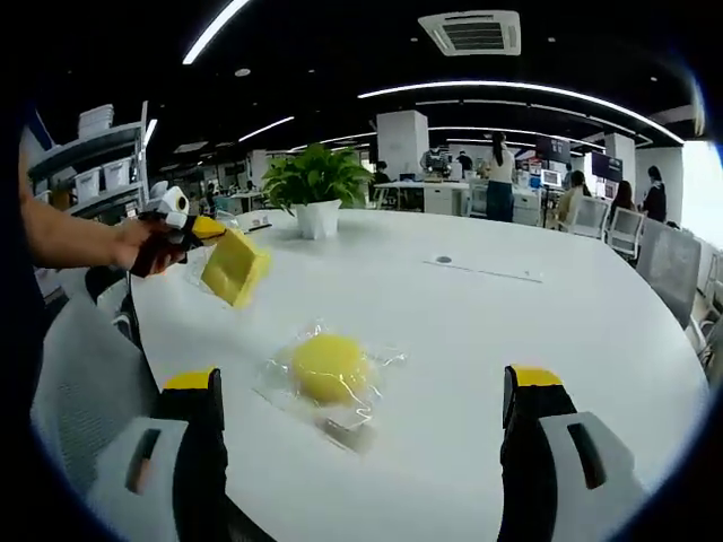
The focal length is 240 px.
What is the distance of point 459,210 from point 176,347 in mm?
3350

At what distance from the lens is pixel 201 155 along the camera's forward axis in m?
4.835

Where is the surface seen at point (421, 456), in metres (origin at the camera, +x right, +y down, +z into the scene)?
(0.052, 0.167, 0.156)

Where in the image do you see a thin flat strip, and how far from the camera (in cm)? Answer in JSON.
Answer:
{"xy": [480, 270], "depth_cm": 49.4}

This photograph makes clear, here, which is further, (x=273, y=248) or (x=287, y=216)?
(x=287, y=216)

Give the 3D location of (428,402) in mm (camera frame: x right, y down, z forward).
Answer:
(68, 142, 214)

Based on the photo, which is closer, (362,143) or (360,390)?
(360,390)

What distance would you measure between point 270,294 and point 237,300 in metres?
0.204

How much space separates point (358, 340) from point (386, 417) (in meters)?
0.131

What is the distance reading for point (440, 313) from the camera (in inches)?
14.33

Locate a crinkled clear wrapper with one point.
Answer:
(367, 390)

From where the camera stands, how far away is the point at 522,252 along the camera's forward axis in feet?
1.894

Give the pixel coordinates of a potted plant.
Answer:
(316, 186)

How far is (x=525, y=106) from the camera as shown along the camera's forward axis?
10.581 ft

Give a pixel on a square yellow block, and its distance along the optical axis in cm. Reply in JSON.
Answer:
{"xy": [234, 268], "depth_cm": 26.6}

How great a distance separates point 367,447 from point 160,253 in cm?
38.4

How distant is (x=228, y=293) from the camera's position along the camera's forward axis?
26.1 centimetres

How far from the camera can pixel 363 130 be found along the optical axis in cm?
517.5

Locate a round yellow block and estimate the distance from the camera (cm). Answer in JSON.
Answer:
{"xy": [328, 367], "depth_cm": 22.9}

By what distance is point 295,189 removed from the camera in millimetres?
723

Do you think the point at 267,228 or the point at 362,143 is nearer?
the point at 267,228

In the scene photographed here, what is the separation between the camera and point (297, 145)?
5.302 meters

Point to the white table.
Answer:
[588,339]
